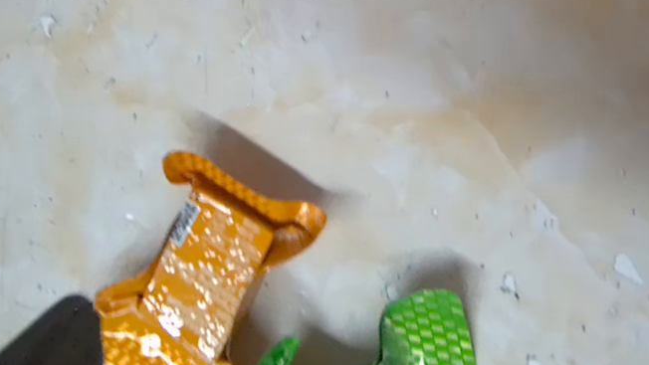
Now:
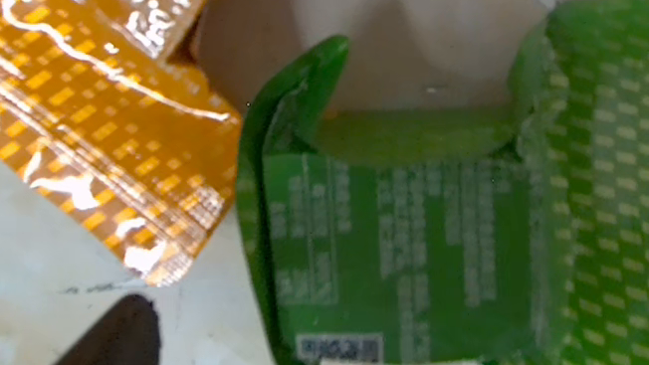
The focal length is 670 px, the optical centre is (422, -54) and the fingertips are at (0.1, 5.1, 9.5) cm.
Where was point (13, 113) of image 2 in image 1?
out of view
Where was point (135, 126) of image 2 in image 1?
out of view
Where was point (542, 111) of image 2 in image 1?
[398, 363]
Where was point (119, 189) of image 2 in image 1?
out of view
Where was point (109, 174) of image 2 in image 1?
out of view
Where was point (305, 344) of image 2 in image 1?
out of view
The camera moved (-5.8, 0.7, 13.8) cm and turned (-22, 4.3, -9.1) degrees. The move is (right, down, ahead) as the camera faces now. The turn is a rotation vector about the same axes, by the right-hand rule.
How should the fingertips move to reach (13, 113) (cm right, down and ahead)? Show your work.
Match in image 1: out of view, so can't triangulate
Depth: about 10.5 cm
Right of the camera = (x - centre x) * depth / focal length = (13 - 422) * 10.5 / 670 = -6.4 cm
Down from the camera = (y - centre y) * depth / focal length = (113 - (-54)) * 10.5 / 670 = 2.6 cm
From the fingertips = (right, down, depth) - fingertips = (-6.4, 2.6, 10.5) - (0.1, 5.1, 9.5) = (-6.5, -2.5, 1.0) cm
Between the fingers? no
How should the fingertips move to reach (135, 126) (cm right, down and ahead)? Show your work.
Match in image 1: out of view, so can't triangulate
Depth: about 10.4 cm
Right of the camera: about -4.5 cm
Down from the camera: about 2.6 cm
From the fingertips = (right, down, depth) - fingertips = (-4.5, 2.6, 10.4) - (0.1, 5.1, 9.5) = (-4.6, -2.5, 0.9) cm
Between the fingers? no
